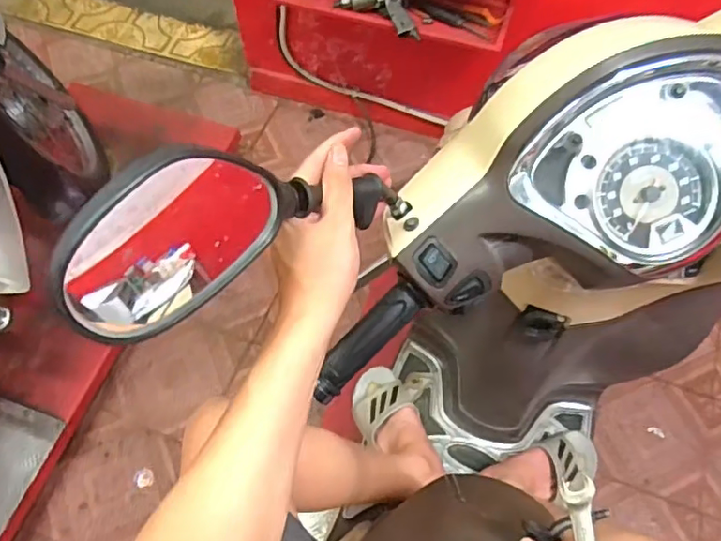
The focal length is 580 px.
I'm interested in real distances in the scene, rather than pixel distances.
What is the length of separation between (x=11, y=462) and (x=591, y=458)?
4.116ft

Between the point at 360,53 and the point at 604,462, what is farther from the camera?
the point at 360,53

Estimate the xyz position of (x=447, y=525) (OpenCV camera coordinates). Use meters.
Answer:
(0.093, 0.270, 0.619)

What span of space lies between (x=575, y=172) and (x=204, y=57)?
198.7 centimetres

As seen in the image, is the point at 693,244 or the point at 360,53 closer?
the point at 693,244

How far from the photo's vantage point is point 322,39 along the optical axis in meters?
1.811

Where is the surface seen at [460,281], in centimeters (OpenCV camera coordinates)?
(8.2, 0.9, 47.5)

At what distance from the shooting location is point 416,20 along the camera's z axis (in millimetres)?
1436

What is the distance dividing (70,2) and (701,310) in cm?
243.9

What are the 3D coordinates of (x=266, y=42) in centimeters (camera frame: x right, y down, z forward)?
(-30.1, -73.2, 186.3)

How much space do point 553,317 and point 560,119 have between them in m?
0.427

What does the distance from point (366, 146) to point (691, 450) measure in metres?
1.275

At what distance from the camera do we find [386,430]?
1.001 metres

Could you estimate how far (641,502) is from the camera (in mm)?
1408

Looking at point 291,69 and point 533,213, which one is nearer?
point 533,213

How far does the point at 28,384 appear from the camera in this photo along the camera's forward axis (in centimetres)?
137.5

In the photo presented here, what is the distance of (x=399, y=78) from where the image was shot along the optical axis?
175.4 cm

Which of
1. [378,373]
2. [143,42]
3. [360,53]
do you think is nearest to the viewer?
[378,373]

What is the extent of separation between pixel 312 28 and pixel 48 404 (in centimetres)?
128.0

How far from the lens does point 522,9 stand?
58.28 inches

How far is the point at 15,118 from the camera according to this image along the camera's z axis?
138.7 centimetres

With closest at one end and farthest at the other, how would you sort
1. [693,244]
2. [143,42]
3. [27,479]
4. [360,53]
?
[693,244] → [27,479] → [360,53] → [143,42]

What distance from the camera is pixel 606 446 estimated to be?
143.1 cm
